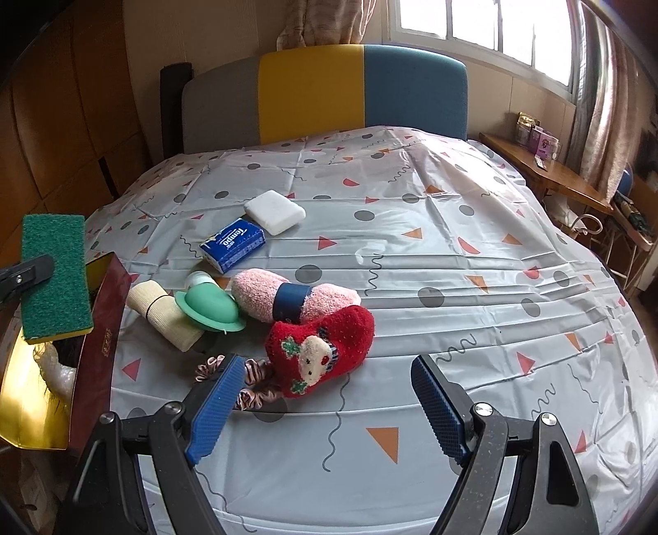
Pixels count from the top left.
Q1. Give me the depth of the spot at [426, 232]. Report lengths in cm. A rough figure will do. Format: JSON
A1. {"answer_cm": 33}

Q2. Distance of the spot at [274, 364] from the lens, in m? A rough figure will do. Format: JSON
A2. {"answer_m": 0.18}

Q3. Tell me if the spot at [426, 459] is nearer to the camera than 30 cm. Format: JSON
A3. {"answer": true}

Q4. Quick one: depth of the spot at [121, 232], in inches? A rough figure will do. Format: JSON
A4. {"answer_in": 16}

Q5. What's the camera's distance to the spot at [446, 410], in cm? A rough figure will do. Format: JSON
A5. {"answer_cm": 7}

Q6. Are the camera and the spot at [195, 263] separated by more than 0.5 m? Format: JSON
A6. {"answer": false}

